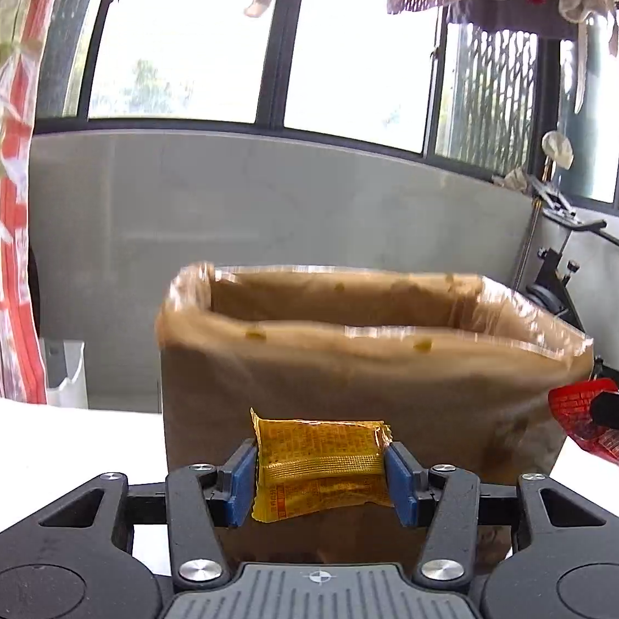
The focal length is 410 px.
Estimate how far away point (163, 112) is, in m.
1.272
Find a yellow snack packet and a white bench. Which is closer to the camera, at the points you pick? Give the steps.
Yellow snack packet: at (318, 465), depth ≈ 14.3 cm
White bench: at (27, 454), depth ≈ 38.6 cm
Depths: 14.3 < 38.6
Closer to the camera: yellow snack packet
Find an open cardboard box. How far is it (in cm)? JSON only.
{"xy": [372, 377], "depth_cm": 22.0}
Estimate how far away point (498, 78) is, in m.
1.719
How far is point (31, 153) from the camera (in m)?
1.029
